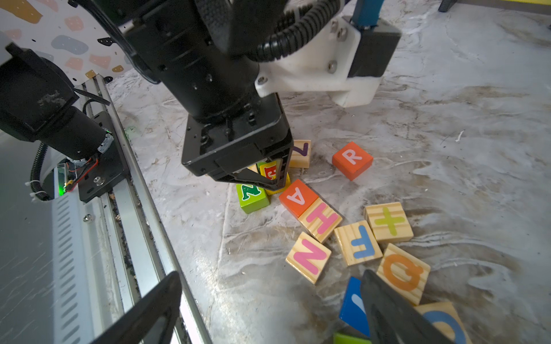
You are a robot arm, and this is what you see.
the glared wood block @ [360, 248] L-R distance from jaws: right by 3 inches
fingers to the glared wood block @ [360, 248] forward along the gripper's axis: 2 inches
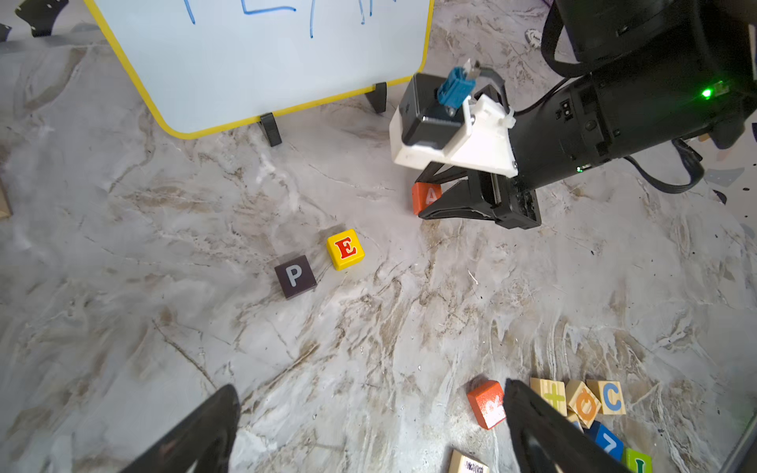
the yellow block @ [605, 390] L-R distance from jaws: right by 10 inches
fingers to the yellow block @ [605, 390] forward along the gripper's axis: 5 inches
